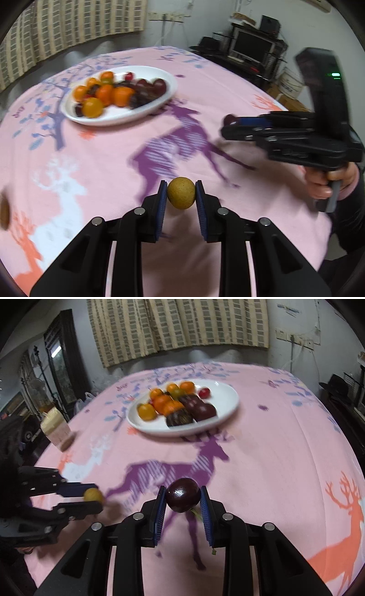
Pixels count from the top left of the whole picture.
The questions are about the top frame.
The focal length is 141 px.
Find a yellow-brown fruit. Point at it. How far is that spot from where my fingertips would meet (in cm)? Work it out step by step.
Where the fingertips would meet: pixel (180, 187), depth ≈ 13.1 cm
Yellow-brown fruit: pixel (182, 193), depth ≈ 10.5 cm
Forward = object depth − fingertip depth = 10.5 − 13.1 = -2.6 cm
Right of the fingertips ≈ 0.1 cm
Down from the fingertips ≈ -0.2 cm
Distance = √(forward² + right² + down²) = √((-2.6)² + 0.1² + (-0.2)²) = 2.6 cm
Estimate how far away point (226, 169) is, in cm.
19.6
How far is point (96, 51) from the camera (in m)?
0.689
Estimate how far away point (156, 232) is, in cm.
6.6
